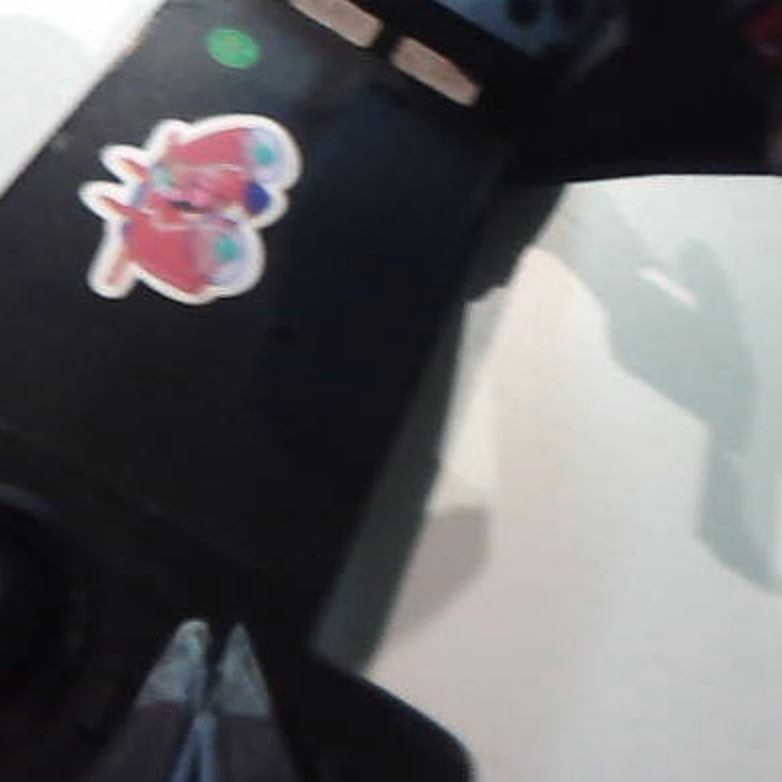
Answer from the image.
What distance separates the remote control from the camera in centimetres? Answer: It's roughly 15.5 centimetres from the lens.
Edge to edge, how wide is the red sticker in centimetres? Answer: I'd say 3.4 centimetres.
